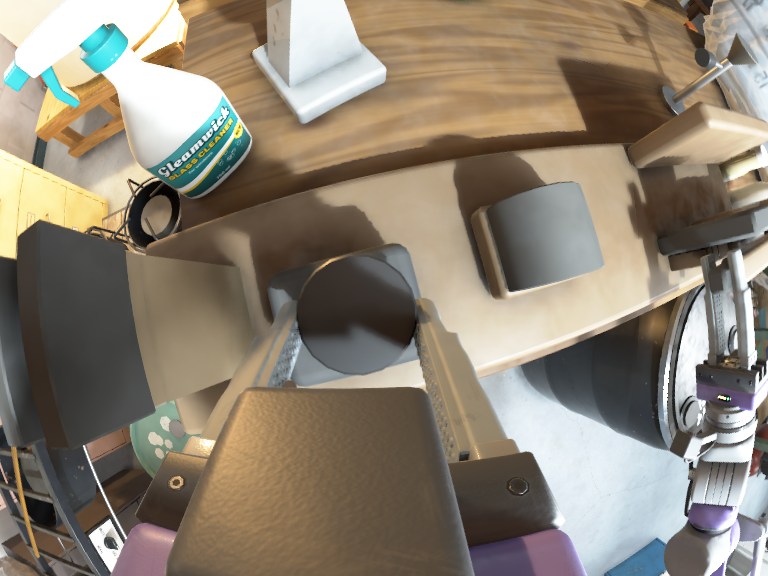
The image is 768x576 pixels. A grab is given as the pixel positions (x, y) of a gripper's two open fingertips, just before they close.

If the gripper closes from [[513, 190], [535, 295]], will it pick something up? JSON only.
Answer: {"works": true}

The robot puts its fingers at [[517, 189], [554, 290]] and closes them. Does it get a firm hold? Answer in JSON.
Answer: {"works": true}

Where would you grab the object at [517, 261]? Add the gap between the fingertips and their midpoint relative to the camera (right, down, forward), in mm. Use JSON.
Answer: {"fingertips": [[528, 187], [561, 288]], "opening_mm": 85, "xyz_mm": [129, -40, 234]}

